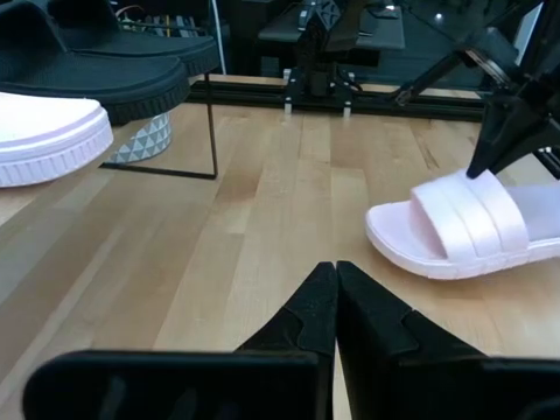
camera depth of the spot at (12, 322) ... 32 cm.
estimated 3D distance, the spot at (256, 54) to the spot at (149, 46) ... 68 cm.
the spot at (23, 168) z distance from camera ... 20 cm.
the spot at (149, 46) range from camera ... 35 cm.
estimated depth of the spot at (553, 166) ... 55 cm.
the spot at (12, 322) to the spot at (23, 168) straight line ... 18 cm.
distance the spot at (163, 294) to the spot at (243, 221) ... 13 cm.
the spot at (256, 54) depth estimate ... 97 cm.
